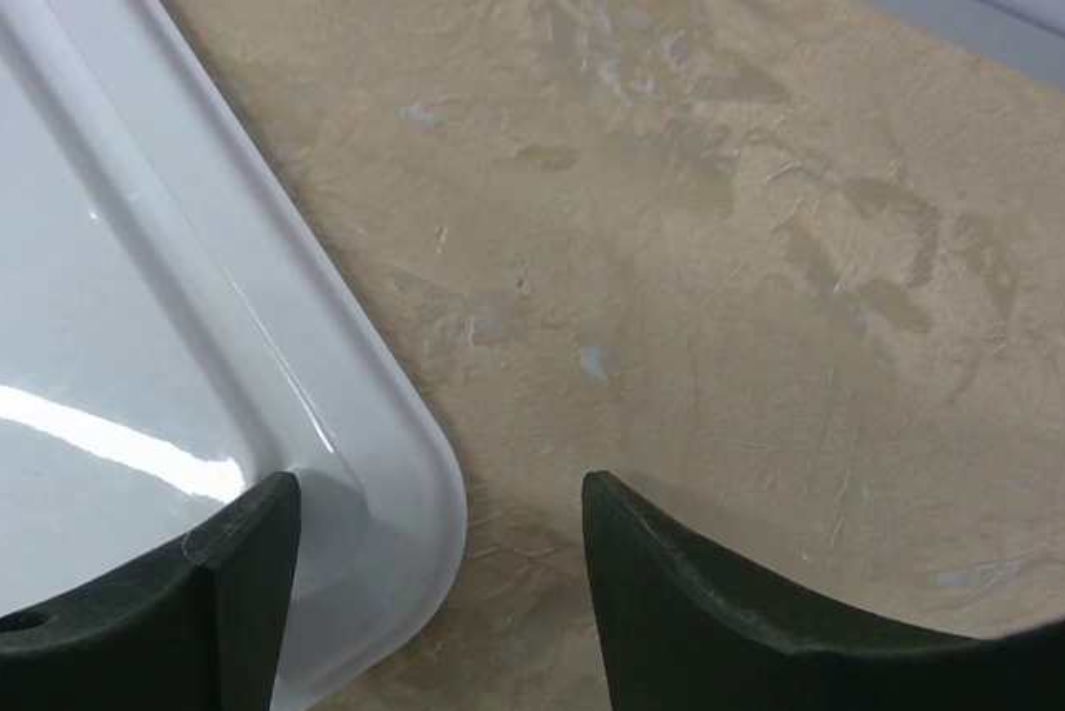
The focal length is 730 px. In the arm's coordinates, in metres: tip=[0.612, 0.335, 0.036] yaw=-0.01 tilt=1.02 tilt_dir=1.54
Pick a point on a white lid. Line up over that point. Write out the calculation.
White lid: pixel (84, 345)
Where the gripper would land: (439, 485)
Gap right in the image ≈ -0.073 m
Gap up in the image ≈ 0.028 m
Image right, in the arm's axes = (cos(yaw), sin(yaw)) = (cos(-0.01), sin(-0.01)) = (1.000, -0.010)
Image up, in the arm's axes = (-sin(yaw), cos(yaw)) = (0.010, 1.000)
Move = gap right * image right + gap up * image up = -0.073 * (1.000, -0.010) + 0.028 * (0.010, 1.000) = (-0.073, 0.029) m
Target = tip + move = (0.612, 0.335) + (-0.073, 0.029) = (0.539, 0.364) m
Length of the move = sqrt((-0.073)^2 + 0.029^2) = 0.079 m
Lined up already (within 0.02 m)? 0.079 >= 0.02, so no
